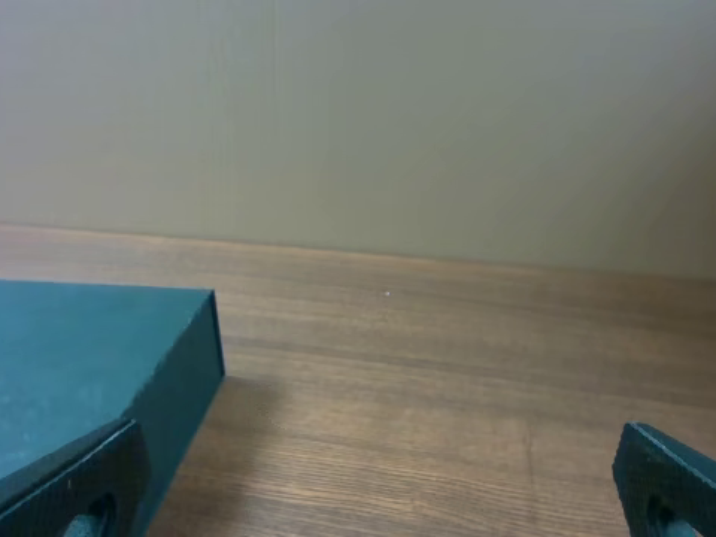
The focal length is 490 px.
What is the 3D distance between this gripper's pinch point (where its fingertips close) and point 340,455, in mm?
255

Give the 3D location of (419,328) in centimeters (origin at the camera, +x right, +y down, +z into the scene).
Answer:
(6.2, 5.9, 47.3)

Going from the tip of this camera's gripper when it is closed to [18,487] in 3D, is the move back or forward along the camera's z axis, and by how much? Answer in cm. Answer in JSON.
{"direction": "back", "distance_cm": 2.7}

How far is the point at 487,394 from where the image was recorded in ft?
1.268

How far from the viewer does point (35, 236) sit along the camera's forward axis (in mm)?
680

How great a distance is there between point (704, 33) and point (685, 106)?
71 mm

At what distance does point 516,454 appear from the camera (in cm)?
33.0

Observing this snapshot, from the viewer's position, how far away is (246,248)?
646 mm

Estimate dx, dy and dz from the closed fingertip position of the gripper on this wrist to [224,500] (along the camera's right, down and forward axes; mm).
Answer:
(-87, 108, 207)

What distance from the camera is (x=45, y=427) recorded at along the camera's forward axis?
0.801ft

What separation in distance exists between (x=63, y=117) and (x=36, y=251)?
176 millimetres

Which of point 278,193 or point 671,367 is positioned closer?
point 671,367

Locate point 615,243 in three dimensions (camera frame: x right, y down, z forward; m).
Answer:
(0.316, -0.030, 0.575)

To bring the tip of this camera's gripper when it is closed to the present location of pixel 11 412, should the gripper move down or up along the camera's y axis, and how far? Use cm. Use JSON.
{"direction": "down", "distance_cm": 3.9}

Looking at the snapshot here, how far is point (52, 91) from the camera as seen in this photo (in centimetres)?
62.7

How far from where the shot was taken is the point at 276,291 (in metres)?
0.540

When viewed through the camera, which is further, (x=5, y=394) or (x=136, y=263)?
(x=136, y=263)

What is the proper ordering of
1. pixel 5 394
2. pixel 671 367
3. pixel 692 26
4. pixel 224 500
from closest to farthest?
pixel 5 394 < pixel 224 500 < pixel 671 367 < pixel 692 26

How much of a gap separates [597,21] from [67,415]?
0.563 metres

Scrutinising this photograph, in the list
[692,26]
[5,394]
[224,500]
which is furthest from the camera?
[692,26]

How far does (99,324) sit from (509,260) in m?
0.464

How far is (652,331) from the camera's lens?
46.6 centimetres

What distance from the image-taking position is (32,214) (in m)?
0.715

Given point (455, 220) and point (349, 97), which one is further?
point (455, 220)

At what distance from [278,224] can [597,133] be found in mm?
404

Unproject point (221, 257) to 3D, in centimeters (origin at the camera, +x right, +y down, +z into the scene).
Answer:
(-17.1, -1.4, 62.1)

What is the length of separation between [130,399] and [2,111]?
1.932 ft
